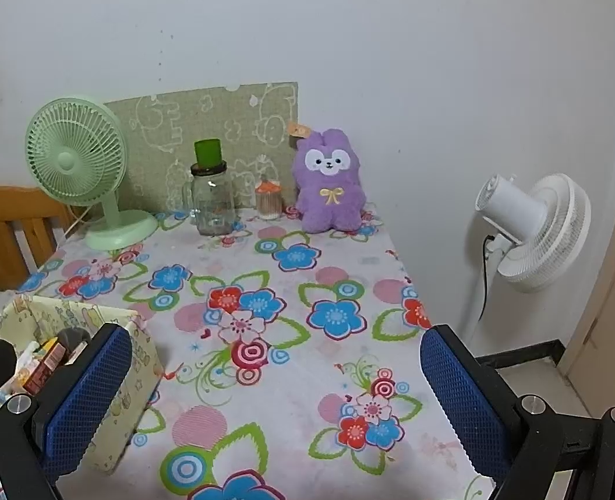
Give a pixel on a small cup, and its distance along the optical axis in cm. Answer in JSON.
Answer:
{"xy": [268, 197], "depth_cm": 73.4}

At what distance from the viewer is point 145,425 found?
322mm

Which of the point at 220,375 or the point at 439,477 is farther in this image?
the point at 220,375

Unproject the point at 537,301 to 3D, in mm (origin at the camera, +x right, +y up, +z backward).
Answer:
(810, -192, -1068)

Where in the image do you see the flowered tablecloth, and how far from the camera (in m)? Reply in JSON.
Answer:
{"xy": [278, 334], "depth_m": 0.455}

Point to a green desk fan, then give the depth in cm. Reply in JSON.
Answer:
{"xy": [80, 177], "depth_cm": 54.4}

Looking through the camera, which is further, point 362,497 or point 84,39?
point 84,39

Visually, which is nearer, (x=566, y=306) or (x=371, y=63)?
(x=371, y=63)

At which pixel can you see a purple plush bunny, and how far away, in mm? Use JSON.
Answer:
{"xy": [331, 183], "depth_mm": 685}

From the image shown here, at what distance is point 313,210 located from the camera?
0.69m

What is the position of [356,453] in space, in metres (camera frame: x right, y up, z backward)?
(0.050, -0.195, -0.304)

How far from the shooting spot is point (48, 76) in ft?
2.05

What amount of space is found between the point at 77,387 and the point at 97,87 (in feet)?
2.73

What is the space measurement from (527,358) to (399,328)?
3.719 feet

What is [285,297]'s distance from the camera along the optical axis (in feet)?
1.72

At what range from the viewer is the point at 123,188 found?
2.590ft

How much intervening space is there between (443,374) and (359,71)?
733 millimetres

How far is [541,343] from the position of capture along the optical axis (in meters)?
1.19

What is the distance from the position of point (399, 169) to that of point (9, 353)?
81.4cm

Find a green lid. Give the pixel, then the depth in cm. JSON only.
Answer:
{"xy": [208, 153], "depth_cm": 63.8}

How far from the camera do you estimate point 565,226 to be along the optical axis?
586 millimetres

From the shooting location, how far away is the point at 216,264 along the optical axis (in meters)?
0.61

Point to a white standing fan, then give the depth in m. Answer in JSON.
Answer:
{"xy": [534, 229], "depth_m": 0.674}
